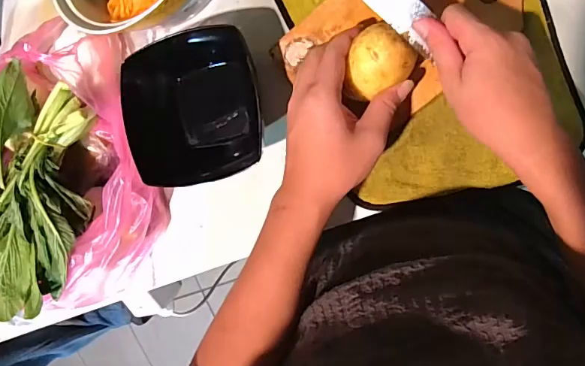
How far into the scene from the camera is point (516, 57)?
284 millimetres

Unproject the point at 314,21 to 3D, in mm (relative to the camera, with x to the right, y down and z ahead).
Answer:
(18, -152, 414)

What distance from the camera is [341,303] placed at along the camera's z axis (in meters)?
0.323

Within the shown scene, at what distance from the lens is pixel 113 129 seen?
0.443 m

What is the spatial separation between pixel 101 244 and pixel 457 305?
345 mm

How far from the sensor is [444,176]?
0.418 m

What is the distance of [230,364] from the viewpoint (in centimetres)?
35.0

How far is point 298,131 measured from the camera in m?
0.358

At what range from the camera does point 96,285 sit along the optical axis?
50.0cm

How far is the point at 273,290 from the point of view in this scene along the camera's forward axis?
35.6cm

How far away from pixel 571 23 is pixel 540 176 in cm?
19.2

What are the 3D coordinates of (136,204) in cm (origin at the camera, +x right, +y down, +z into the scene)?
(-16.3, 2.0, 46.4)

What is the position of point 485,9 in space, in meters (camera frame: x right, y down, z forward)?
(0.170, -0.162, 0.373)

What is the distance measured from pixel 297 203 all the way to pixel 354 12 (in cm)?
18.5

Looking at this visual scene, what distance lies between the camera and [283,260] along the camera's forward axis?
1.174 feet
